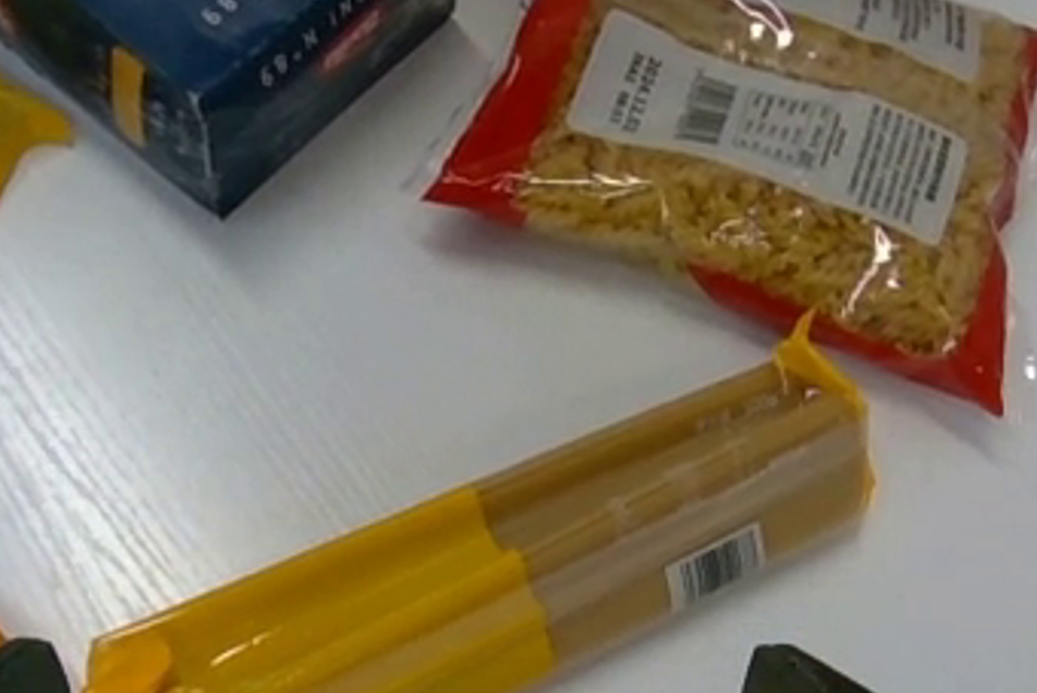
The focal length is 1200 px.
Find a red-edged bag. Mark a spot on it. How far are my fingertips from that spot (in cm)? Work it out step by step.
Where the fingertips would meet: at (397, 670), depth ~ 14.9 cm
Red-edged bag: at (788, 129), depth ~ 42.7 cm
Forward = object depth - fingertip depth = 42.7 - 14.9 = 27.8 cm
Right of the fingertips ~ 12.9 cm
Down from the fingertips ~ -15.7 cm
Straight-line distance = sqrt(forward**2 + right**2 + down**2) = sqrt(27.8**2 + 12.9**2 + (-15.7)**2) = 34.4 cm
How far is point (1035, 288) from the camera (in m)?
0.484
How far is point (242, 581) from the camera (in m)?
0.369
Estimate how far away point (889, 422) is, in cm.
45.4
